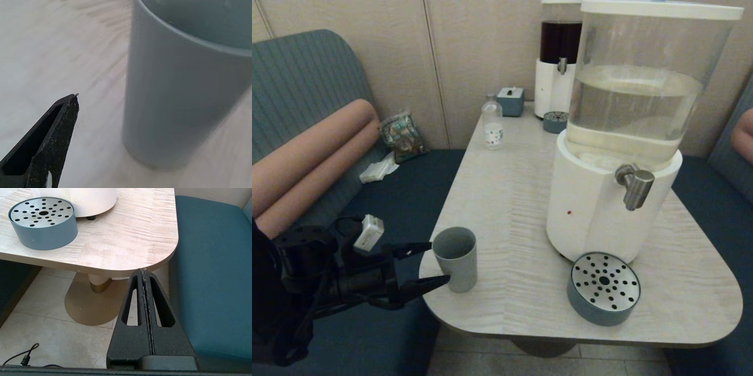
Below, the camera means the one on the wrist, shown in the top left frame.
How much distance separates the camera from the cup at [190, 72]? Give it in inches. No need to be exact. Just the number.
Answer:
4
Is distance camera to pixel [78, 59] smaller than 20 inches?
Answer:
Yes.
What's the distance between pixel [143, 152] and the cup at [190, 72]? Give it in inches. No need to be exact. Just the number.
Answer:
4
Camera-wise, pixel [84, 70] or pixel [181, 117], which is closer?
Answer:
pixel [181, 117]
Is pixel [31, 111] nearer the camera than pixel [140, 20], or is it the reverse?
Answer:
pixel [140, 20]
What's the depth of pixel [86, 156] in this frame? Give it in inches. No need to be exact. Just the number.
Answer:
8
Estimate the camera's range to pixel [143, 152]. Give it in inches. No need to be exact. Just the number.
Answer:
7
